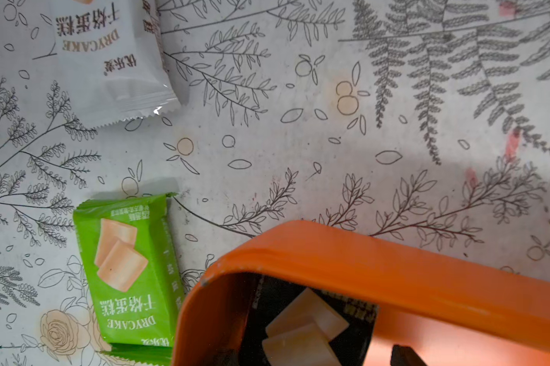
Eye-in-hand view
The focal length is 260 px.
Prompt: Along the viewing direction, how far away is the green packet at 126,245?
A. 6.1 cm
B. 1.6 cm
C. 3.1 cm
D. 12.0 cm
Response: D.

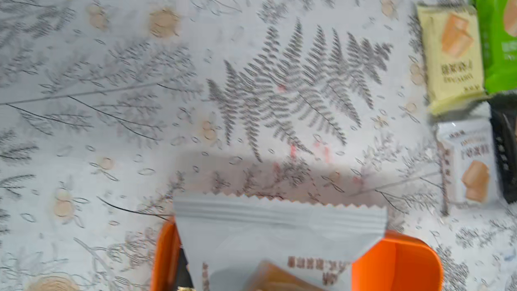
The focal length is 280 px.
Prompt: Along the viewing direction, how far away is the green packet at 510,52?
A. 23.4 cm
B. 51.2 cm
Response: A.

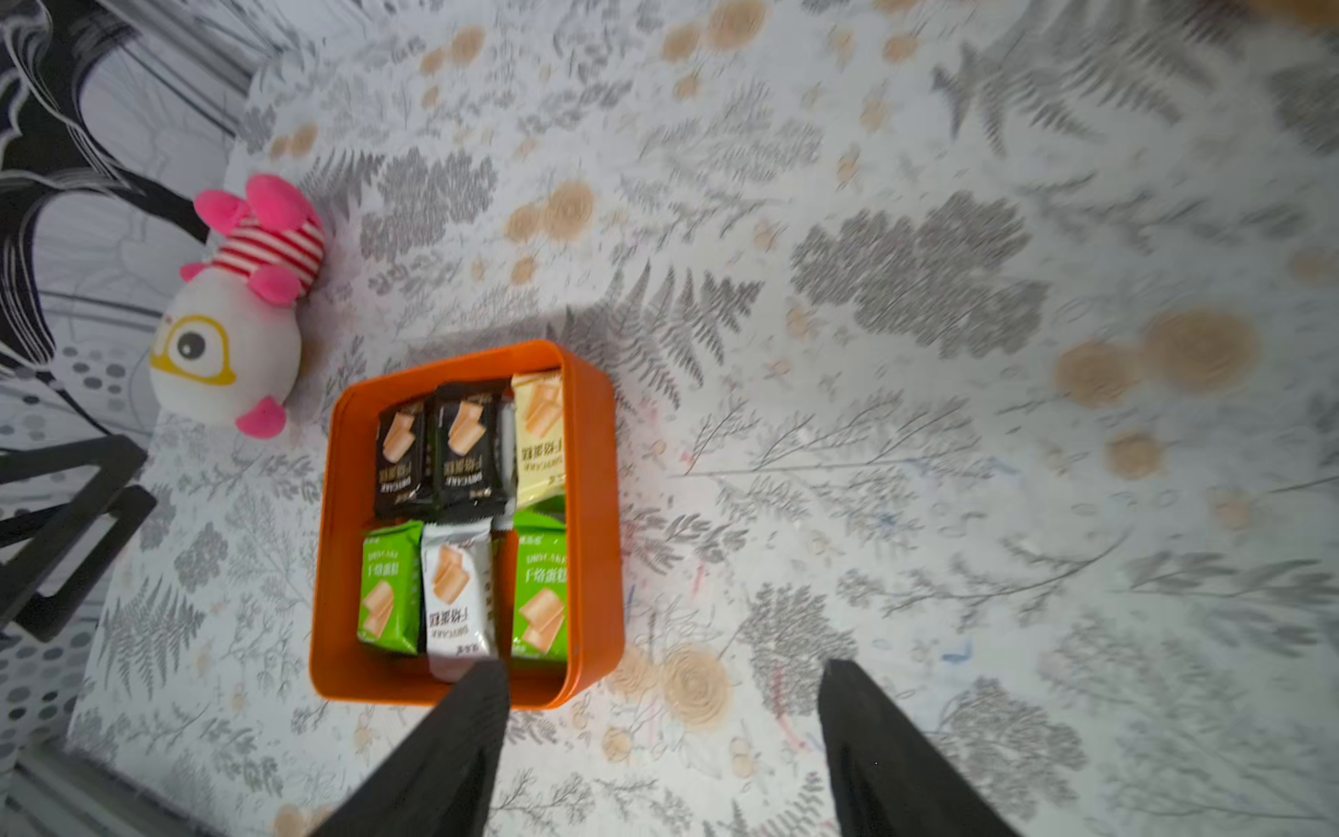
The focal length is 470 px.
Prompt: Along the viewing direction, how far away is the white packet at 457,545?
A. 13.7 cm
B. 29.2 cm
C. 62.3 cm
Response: B.

